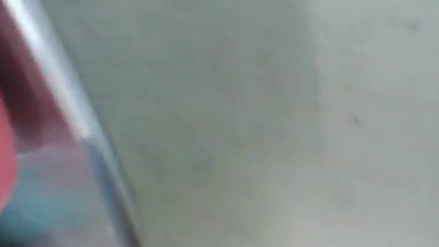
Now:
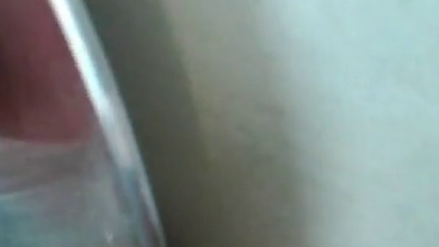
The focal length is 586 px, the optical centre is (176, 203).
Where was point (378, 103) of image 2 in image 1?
out of view
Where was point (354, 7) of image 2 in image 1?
out of view
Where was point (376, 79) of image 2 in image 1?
out of view
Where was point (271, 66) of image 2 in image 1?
out of view
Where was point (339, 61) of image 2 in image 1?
out of view
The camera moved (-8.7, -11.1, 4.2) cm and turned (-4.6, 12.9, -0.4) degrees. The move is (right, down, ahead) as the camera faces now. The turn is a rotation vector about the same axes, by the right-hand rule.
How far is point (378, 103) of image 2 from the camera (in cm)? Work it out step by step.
Same point in image 1: out of view, so can't triangulate
Estimated depth ≈ 8.4 cm
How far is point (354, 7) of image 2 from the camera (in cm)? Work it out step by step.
Same point in image 1: out of view, so can't triangulate
Estimated depth ≈ 8.0 cm
